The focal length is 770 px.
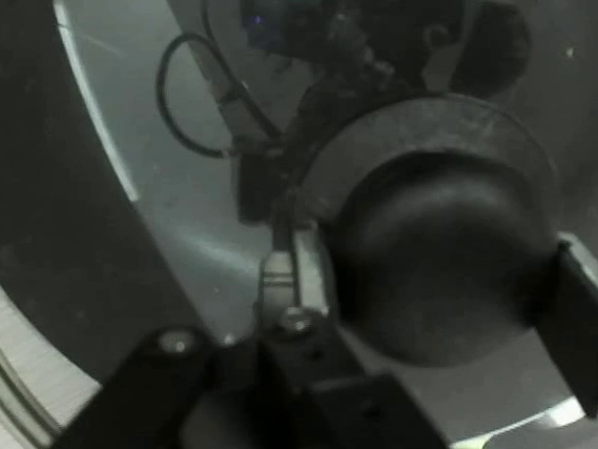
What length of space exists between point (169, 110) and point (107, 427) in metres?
0.12

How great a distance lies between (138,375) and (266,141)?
10.5 centimetres

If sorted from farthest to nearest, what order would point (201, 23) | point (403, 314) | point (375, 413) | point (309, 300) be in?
point (201, 23), point (403, 314), point (309, 300), point (375, 413)

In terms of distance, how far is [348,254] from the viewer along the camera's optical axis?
157 mm

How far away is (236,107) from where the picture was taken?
20.3 centimetres

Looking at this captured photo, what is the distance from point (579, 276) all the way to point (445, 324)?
0.092 ft

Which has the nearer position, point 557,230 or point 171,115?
point 557,230

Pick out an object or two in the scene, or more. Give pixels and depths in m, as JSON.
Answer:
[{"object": "black knob", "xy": [446, 267], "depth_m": 0.155}]

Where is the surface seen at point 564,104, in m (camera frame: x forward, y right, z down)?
(0.204, 0.070, -0.032)

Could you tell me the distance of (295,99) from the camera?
0.20m

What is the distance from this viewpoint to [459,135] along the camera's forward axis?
162 millimetres

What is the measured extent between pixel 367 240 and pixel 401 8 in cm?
7.1

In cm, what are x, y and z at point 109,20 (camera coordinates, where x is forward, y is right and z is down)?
(19.6, -4.9, -5.2)

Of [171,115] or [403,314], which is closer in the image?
[403,314]

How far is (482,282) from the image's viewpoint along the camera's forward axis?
0.512ft

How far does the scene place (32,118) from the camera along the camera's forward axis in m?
0.20

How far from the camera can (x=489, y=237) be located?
153mm

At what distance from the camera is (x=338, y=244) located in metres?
0.16
